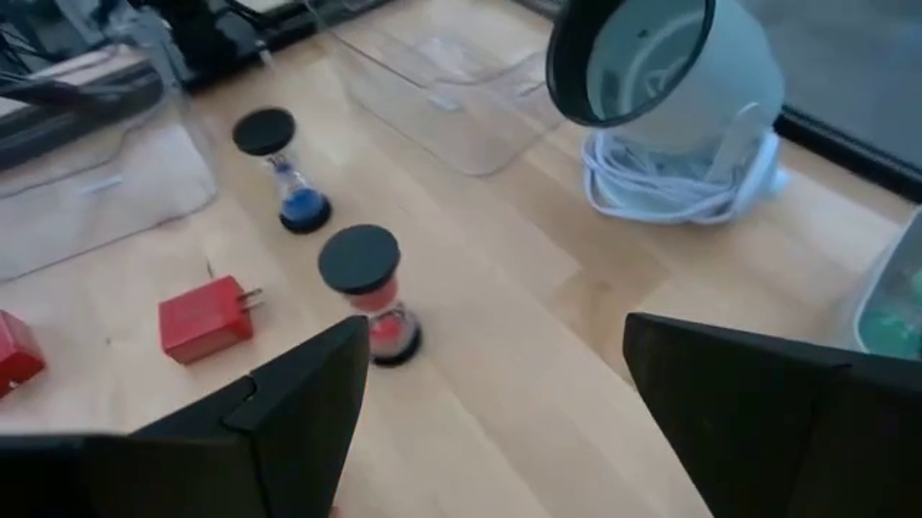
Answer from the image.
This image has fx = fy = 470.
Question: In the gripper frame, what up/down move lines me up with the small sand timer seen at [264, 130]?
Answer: up: 23 mm

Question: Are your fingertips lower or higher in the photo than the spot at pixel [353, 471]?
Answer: higher

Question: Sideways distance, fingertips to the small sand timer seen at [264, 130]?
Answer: left: 154 mm

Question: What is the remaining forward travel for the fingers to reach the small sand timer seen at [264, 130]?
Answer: 257 mm

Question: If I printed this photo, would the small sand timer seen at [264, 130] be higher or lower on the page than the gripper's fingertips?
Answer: higher

